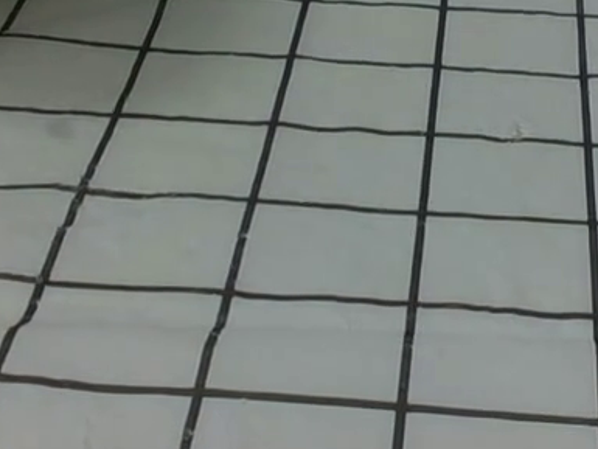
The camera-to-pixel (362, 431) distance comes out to 324 mm.
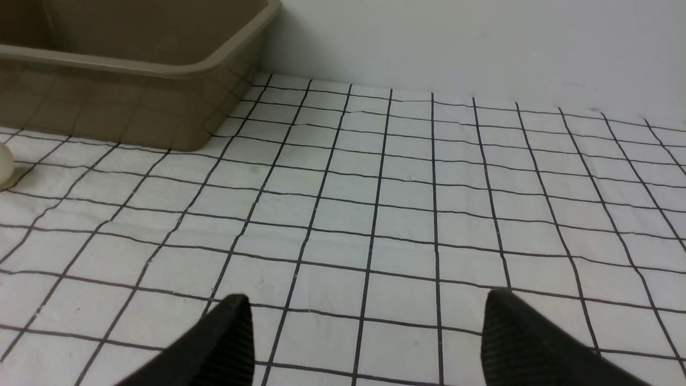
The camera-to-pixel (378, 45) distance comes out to 553 mm.
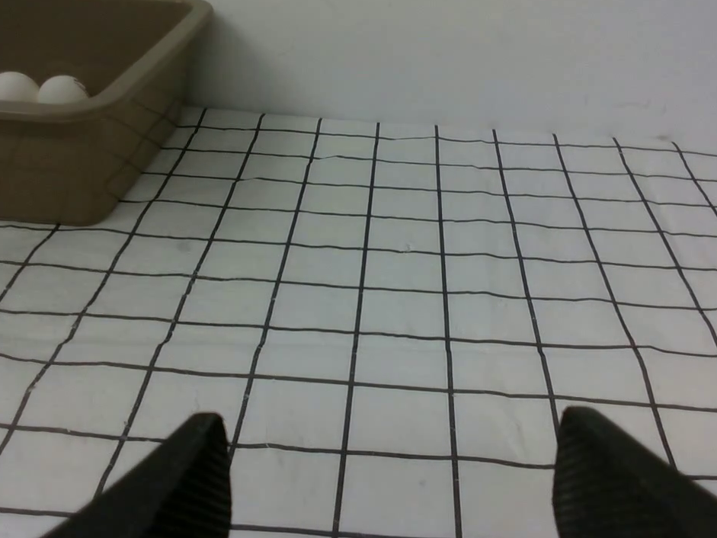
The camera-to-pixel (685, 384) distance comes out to 332 mm.
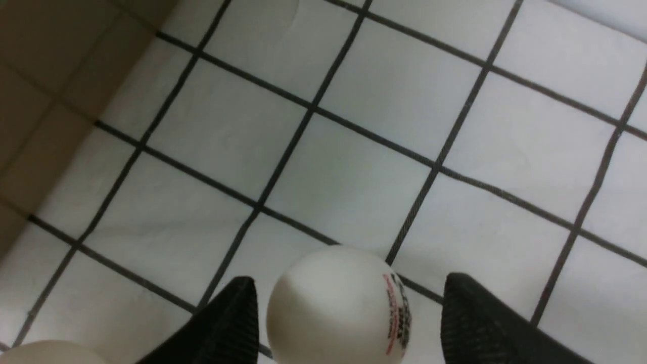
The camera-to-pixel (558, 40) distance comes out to 160 mm.
